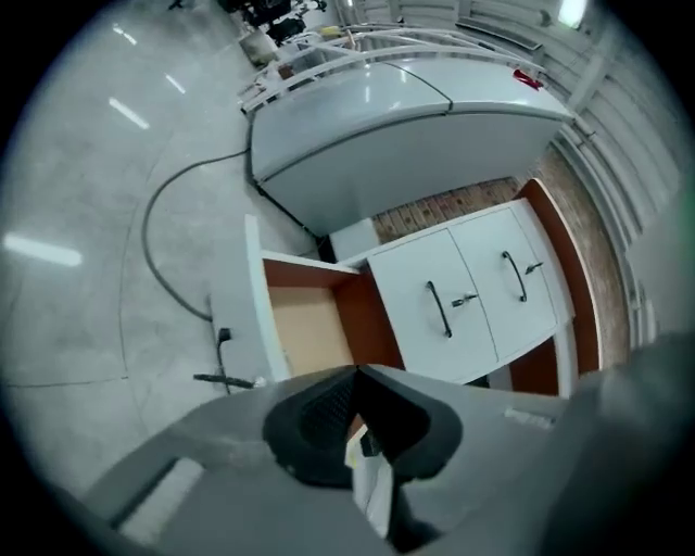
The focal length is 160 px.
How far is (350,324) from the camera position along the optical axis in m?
0.40

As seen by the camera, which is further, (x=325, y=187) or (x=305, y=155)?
(x=325, y=187)

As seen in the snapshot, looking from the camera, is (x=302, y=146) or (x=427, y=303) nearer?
(x=427, y=303)

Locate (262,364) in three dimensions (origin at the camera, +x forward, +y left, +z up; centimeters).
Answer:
(10.3, 6.5, -6.0)

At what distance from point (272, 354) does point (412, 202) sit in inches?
39.46

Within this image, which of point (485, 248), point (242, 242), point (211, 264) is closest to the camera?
point (242, 242)

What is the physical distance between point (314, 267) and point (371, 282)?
149 millimetres

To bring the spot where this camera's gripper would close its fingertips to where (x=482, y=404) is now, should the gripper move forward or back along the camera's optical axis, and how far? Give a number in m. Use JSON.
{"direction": "back", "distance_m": 0.066}

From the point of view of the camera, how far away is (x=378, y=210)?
2.629ft

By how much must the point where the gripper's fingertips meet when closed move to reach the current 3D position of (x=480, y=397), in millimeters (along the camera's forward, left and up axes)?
(-63, -44, 7)

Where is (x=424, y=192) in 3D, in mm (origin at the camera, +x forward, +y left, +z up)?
(738, -368, 456)

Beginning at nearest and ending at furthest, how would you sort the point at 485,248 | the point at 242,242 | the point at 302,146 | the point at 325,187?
the point at 242,242 < the point at 485,248 < the point at 302,146 < the point at 325,187

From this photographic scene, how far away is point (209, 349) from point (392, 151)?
69.6 centimetres

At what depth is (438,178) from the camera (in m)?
0.64

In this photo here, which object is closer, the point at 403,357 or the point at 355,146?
the point at 403,357

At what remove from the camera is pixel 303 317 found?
0.30 meters

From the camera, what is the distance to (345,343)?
384 millimetres

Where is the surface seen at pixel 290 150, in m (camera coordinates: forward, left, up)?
(0.369, 0.172, 0.367)

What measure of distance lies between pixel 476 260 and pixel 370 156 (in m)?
0.45

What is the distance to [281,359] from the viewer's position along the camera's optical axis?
0.343ft

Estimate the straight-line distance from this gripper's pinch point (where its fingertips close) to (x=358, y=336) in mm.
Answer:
282

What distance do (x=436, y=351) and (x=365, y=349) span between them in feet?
0.53

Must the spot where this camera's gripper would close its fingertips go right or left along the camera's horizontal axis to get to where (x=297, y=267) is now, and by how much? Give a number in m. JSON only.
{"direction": "left", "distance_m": 0.091}

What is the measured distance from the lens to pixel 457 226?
0.30 metres

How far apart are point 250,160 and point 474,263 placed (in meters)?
0.77

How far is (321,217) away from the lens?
721mm

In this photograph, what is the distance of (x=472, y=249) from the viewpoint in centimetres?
28.7
